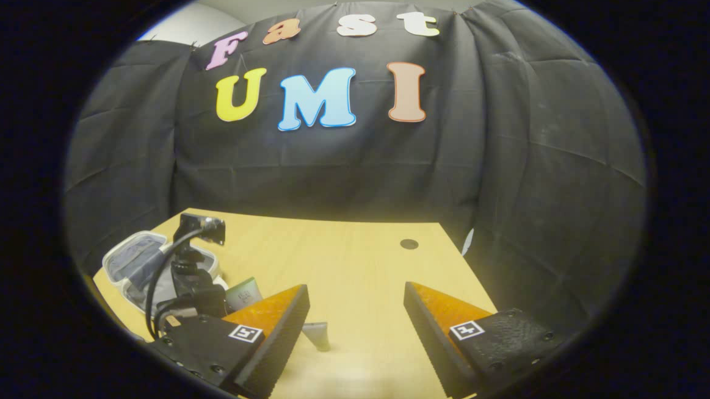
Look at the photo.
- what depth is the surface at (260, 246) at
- Roughly 19.1 inches.
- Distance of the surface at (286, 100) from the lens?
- Roughly 26.2 inches.
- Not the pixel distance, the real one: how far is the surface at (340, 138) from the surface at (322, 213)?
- Roughly 13.7 inches.
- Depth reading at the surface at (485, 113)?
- Roughly 22.8 inches.
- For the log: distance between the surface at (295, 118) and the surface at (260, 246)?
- Roughly 21.8 inches.
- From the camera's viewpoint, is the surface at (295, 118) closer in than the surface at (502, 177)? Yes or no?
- No.
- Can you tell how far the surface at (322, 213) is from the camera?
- Roughly 31.2 inches.
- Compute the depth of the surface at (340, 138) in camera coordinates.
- Roughly 27.4 inches.
